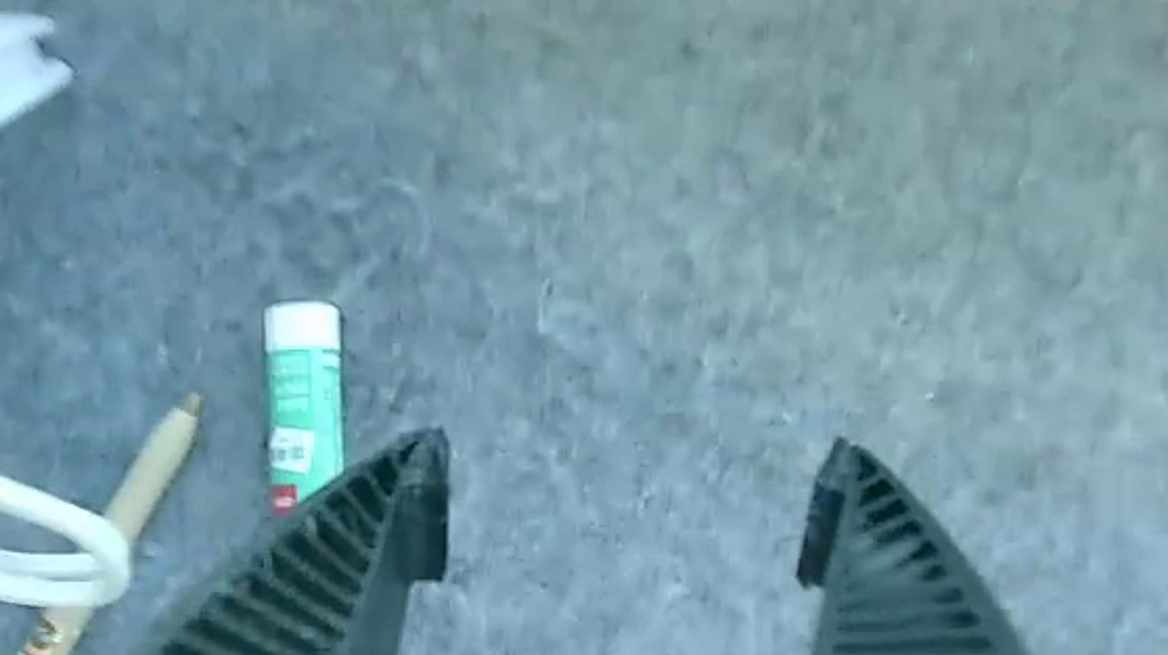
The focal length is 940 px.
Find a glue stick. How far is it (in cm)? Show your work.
Location: (304, 402)
Endpoints: (268, 404), (342, 404)
Span in the image = 342 - 268 = 74 px
Real span ≈ 1.9 cm
Distance from the camera = focal length × real span / span in the image = 940 × 1.9 / 74 = 24.1 cm
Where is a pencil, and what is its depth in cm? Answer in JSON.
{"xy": [153, 469], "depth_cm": 25.3}
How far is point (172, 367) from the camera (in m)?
0.267
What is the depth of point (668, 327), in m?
0.266
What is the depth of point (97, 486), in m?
0.261
